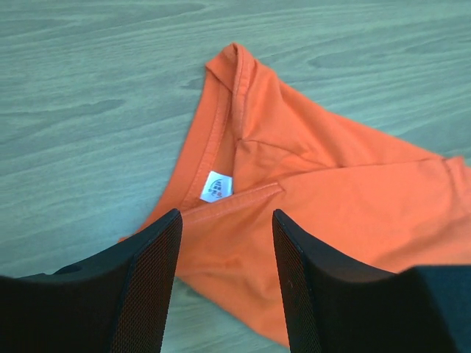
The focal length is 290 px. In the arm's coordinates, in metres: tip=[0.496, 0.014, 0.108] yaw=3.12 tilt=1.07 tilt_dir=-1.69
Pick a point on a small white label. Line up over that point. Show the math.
Small white label: at (218, 187)
Where the gripper would land: (212, 218)
Offset right in the picture ≈ 0.006 m
Offset up in the picture ≈ 0.026 m
Picture right, in the arm's axes = (cos(yaw), sin(yaw)) = (cos(3.12), sin(3.12)) = (-1.000, 0.022)
Picture up, in the arm's axes = (-sin(yaw), cos(yaw)) = (-0.022, -1.000)
Move = offset right × picture right + offset up × picture up = 0.006 × (-1.000, 0.022) + 0.026 × (-0.022, -1.000) = (-0.007, -0.026) m
Goal = tip + move = (0.496, 0.014) + (-0.007, -0.026) = (0.489, -0.012) m
Distance to move = √((-0.007)² + (-0.026)²) = 0.027 m
Already lined up (within 0.02 m)? 0.027 ≥ 0.02, so no
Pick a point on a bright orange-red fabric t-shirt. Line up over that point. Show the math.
Bright orange-red fabric t-shirt: at (383, 198)
Where the gripper would land: (212, 218)
Offset right in the picture ≈ 0.158 m
Offset up in the picture ≈ 0.017 m
Picture right, in the arm's axes = (cos(yaw), sin(yaw)) = (cos(3.12), sin(3.12)) = (-1.000, 0.022)
Picture up, in the arm's axes = (-sin(yaw), cos(yaw)) = (-0.022, -1.000)
Move = offset right × picture right + offset up × picture up = 0.158 × (-1.000, 0.022) + 0.017 × (-0.022, -1.000) = (-0.158, -0.014) m
Goal = tip + move = (0.496, 0.014) + (-0.158, -0.014) = (0.338, 0.000) m
Distance to move = √((-0.158)² + (-0.014)²) = 0.159 m
Already lined up (within 0.02 m)? 0.159 ≥ 0.02, so no
